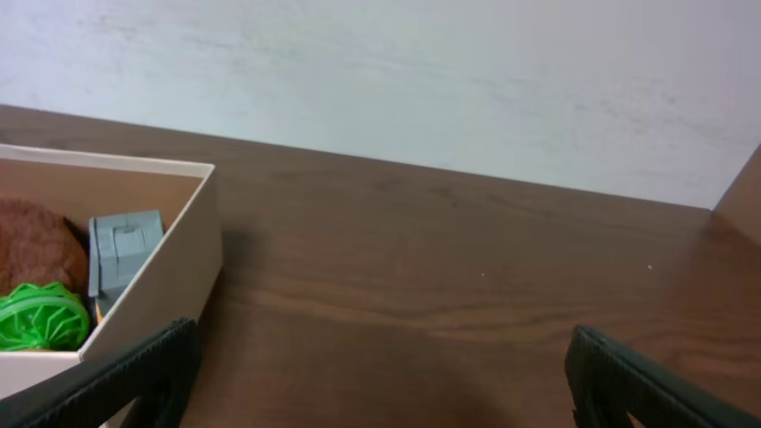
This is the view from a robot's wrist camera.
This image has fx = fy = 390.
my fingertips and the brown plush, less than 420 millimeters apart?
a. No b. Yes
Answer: b
